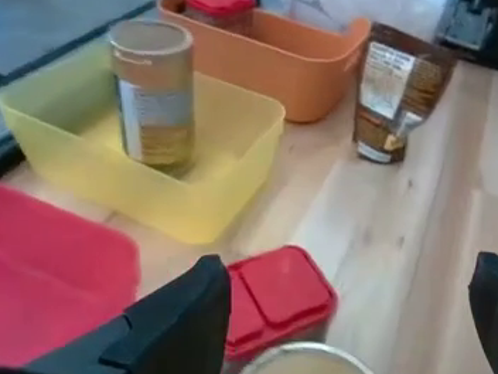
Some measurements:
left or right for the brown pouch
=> right
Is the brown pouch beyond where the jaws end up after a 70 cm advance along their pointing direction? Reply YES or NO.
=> NO
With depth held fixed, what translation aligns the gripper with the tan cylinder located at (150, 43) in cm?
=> 13 cm left, 5 cm up
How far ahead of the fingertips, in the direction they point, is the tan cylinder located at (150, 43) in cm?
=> approx. 26 cm
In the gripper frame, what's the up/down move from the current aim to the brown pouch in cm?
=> 3 cm up
